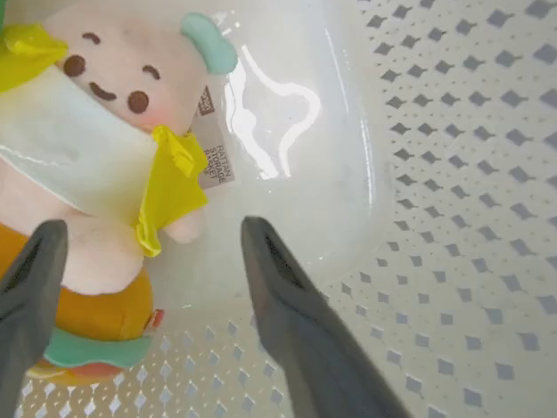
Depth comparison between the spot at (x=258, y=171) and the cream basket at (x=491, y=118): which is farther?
the spot at (x=258, y=171)
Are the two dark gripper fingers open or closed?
Open
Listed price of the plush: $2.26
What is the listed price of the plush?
The plush is listed at $2.26.
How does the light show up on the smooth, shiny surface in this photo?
It shows up as bright white, curving reflections.
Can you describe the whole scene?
Two dark gripper fingers reach over a pale container with diamond-shaped holes in its surface. On the left is a pink plush with a smiling face and yellow fabric pieces, partly covered by something whitish. Below it is an orange item with a teal band.
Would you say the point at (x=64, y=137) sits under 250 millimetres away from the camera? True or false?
true
